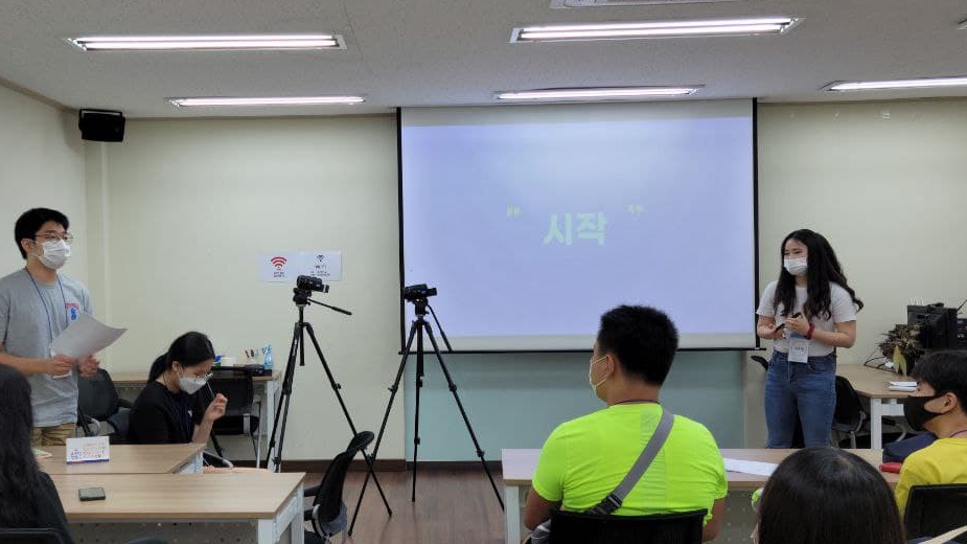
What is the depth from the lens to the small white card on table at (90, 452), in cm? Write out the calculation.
Edge pixels: (65, 451), (109, 449)
True size across the line of sight ≈ 17.7 cm
Size in the image = √((109 - 65)² + (451 - 449)²) = 44 px
Focal length ≈ 940 px
Distance = focal length × true size / size in the image = 940 × 17.7 / 44 = 378.1 cm
